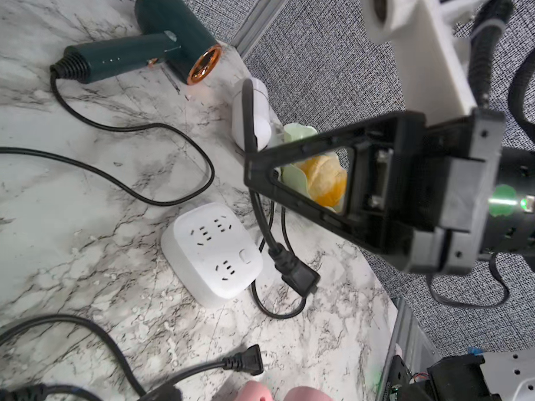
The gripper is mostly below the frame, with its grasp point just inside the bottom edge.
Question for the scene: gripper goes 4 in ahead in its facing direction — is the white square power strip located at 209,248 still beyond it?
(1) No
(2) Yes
(2) Yes

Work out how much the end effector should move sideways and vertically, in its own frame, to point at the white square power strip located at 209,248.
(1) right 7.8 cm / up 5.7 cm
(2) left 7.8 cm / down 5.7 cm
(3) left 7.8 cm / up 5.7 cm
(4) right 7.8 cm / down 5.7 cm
(2) left 7.8 cm / down 5.7 cm

